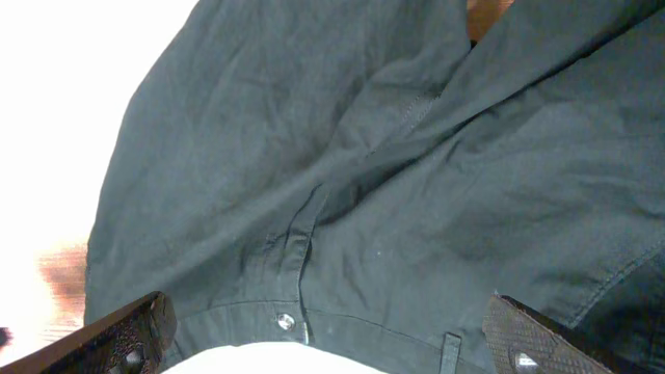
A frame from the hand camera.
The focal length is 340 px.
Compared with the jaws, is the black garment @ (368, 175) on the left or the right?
right
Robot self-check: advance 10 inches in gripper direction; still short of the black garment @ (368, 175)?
no
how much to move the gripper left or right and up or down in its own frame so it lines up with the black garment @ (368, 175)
1.1 inches to the right, 1.1 inches down
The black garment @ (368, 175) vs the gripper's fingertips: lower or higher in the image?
higher
